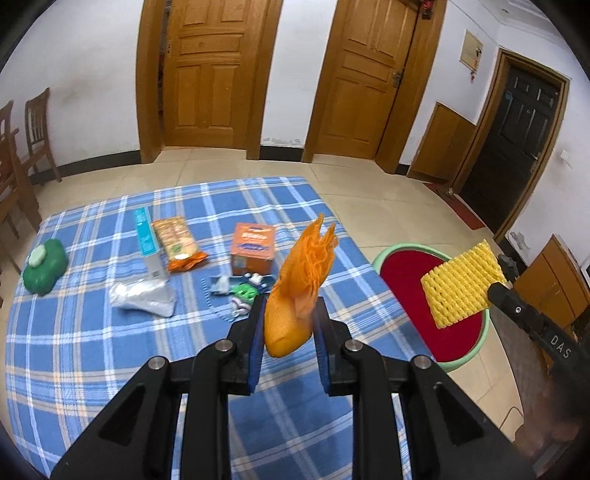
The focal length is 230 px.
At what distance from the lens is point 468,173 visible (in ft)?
6.66

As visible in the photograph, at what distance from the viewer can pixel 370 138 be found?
2.04 meters

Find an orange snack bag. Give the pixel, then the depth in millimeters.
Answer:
(177, 244), 245 millimeters

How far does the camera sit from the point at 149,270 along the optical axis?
7.99 inches

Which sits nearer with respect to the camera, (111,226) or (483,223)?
(111,226)

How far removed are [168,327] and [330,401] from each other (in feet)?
0.56

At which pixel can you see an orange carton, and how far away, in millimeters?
[253, 247], 230 millimeters

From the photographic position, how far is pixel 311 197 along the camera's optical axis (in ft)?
1.32

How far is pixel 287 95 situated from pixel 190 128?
0.89 metres

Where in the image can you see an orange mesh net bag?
(299, 292)

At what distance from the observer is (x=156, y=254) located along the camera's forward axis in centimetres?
19.8

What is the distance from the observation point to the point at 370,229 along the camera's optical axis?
1.33m

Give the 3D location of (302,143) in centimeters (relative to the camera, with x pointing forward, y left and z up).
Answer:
(171.2, -8.3, 82.0)

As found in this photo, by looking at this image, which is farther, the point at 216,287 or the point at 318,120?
the point at 318,120

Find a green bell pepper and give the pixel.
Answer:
(44, 266)

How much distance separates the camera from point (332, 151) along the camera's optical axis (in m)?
2.04

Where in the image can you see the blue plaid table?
(92, 351)

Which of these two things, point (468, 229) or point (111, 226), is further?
point (468, 229)

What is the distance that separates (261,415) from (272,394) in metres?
0.02

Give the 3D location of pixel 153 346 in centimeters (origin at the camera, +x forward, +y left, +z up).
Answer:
(17.5, 13.6, -10.0)

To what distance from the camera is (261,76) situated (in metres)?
1.25

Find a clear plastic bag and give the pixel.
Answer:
(144, 297)

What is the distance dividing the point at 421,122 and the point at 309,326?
231.6cm
